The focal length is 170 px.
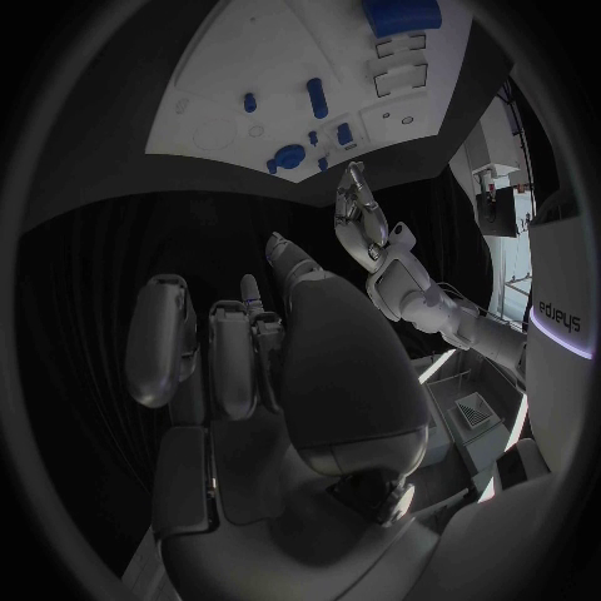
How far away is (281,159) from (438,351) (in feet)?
5.297

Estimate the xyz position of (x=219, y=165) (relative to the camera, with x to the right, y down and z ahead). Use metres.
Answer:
(-0.146, -0.205, 0.262)

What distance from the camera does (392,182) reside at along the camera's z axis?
58.1cm

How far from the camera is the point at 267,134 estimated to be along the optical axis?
217 millimetres

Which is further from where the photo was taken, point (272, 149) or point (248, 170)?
point (248, 170)

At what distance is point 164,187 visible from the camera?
241 mm

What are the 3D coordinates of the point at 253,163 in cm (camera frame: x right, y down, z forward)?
(-8.6, -22.1, 29.0)

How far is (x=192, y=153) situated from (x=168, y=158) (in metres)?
0.040

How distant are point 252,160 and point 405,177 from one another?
601 mm

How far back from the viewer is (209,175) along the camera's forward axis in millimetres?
283

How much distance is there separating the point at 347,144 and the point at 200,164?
28.3 cm

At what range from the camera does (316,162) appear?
1.155 ft

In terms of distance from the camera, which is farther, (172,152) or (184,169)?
(184,169)

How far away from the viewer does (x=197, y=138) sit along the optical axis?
6.63 inches

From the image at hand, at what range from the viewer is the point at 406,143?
0.929ft

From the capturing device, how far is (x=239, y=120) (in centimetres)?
17.1

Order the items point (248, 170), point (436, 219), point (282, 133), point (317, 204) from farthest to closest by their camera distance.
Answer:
1. point (436, 219)
2. point (317, 204)
3. point (248, 170)
4. point (282, 133)
